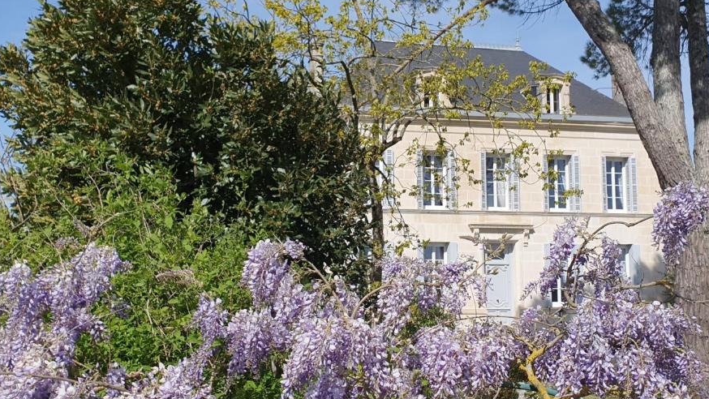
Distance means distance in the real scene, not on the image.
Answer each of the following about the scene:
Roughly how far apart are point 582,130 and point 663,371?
21.3 m

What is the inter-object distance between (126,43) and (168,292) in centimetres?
291

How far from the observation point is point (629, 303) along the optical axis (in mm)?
2711

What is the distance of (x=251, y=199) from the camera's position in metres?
5.72

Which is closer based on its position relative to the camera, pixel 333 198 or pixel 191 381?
pixel 191 381

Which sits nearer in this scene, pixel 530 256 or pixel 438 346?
pixel 438 346

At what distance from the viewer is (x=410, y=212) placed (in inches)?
830

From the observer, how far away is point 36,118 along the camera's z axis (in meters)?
5.96

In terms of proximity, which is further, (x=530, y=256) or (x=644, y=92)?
(x=530, y=256)

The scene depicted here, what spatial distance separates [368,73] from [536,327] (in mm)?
8649

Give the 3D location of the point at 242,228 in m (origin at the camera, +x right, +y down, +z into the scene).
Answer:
(-0.88, 0.23, 5.40)

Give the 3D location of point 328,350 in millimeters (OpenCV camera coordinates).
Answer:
(-93, 551, 2500)

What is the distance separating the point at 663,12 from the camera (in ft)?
30.2

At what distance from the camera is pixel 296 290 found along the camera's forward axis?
3.05m

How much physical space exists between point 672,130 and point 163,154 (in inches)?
257

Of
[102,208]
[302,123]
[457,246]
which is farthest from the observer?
[457,246]

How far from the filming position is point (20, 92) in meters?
6.22

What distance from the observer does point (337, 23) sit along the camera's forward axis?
9.11 m

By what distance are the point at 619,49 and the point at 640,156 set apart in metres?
15.5

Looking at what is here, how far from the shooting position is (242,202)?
547cm

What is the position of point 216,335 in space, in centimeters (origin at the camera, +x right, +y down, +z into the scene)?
(-62, 61, 307)

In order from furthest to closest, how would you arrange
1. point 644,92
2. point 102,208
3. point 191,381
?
1. point 644,92
2. point 102,208
3. point 191,381

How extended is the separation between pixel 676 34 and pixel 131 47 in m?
7.10
